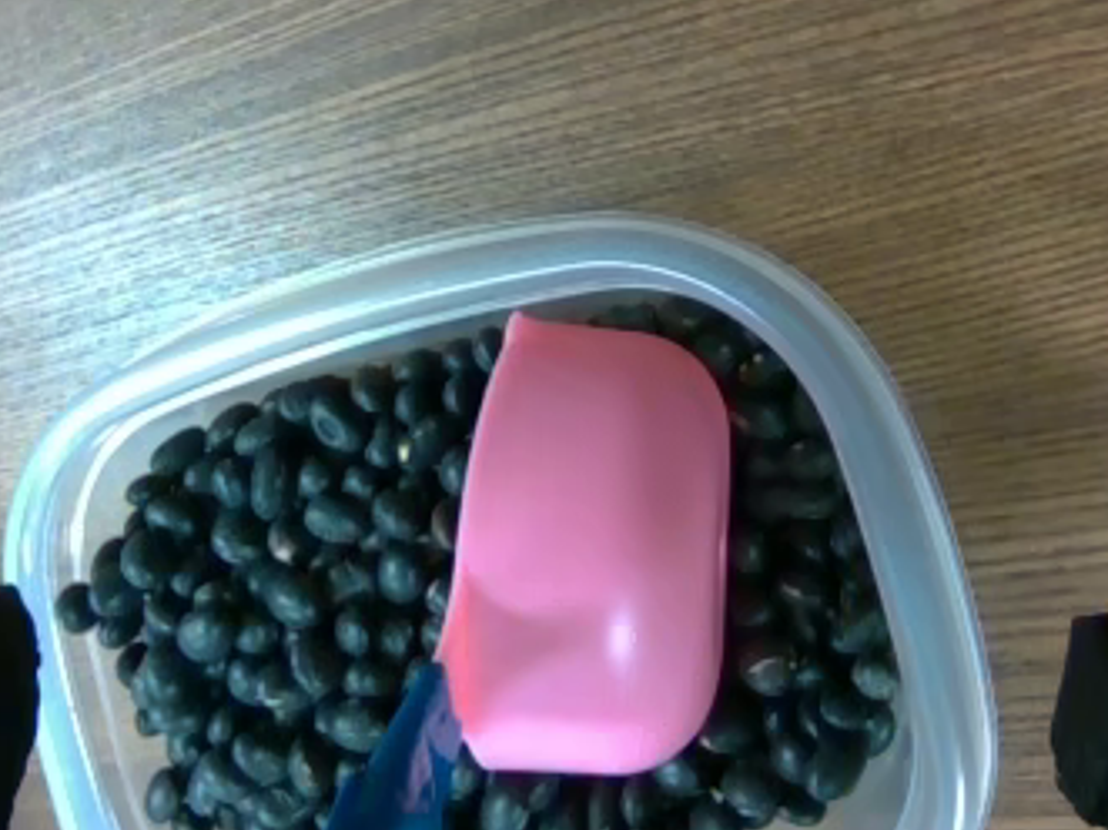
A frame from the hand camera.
### Along its longest axis, how long is the pink scoop (cm)?
6.7 cm.

### Not the pixel distance, the real one: how far is the pink scoop near (587, 597) from the bowl near (386, 302) (cm)?
About 5.6 cm, straight-line.

### Quick check: width of the pink scoop (cm)?
I'd say 4.1 cm.

### Tell me the distance from the viewpoint to the pink scoop. Measure in cm.
15.6 cm.

### camera to the bowl near (386, 302) distance pls
Measure in cm.
About 17.5 cm from the camera.

